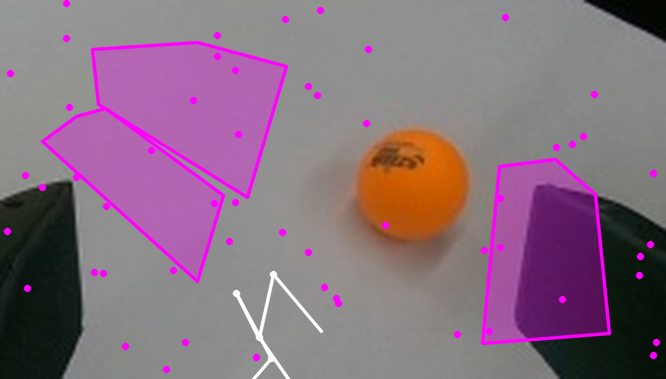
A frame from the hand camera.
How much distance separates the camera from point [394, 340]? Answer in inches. approximately 9.0 inches
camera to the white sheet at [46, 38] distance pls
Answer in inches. approximately 10.8 inches
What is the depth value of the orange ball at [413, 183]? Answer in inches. approximately 9.1 inches
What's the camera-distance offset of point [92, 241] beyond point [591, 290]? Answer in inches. approximately 4.9 inches
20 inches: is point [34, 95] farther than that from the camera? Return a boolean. false
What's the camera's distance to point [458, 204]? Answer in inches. approximately 9.5 inches
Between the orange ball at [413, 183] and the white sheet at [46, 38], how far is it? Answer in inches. approximately 6.7 inches
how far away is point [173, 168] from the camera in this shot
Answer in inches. approximately 9.8 inches
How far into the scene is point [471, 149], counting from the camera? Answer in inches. approximately 11.9 inches
